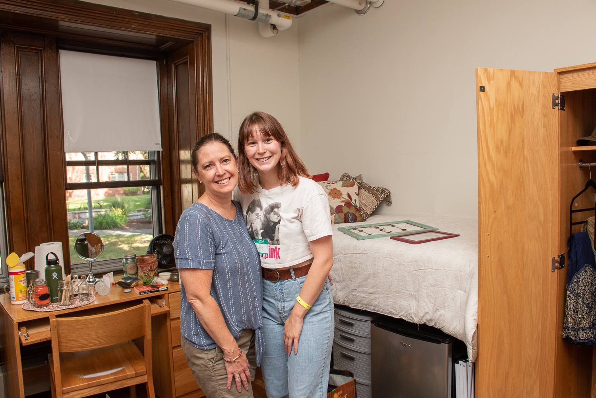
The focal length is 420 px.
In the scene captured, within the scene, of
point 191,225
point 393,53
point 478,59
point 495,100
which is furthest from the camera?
point 393,53

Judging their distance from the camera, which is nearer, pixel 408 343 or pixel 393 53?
pixel 408 343

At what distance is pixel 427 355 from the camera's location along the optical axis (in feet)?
6.70

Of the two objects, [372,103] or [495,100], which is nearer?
[495,100]

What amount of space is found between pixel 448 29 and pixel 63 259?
2958mm

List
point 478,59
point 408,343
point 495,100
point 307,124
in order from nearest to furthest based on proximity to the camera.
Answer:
1. point 495,100
2. point 408,343
3. point 478,59
4. point 307,124

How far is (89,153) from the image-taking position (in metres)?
3.18

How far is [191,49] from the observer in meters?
3.22

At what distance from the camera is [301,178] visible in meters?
1.58

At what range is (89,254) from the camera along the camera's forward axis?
2641mm

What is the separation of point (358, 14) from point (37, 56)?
2.34m

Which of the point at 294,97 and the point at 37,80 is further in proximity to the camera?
the point at 294,97

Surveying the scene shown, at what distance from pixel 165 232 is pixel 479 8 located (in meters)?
2.83

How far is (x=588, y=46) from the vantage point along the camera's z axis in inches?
84.9

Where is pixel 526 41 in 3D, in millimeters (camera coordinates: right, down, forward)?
(1300, -897, 2396)

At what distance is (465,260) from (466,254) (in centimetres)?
4

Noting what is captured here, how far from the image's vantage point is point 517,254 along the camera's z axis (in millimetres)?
1874

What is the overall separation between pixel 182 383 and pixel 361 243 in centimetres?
140

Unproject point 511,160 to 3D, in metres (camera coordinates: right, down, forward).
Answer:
(0.92, -0.16, 1.82)

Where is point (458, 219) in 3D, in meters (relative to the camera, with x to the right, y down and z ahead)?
(1.03, 0.13, 2.71)

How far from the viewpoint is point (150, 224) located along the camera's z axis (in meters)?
3.51

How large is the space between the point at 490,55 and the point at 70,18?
2.62m

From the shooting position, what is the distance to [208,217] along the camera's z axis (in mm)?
1435
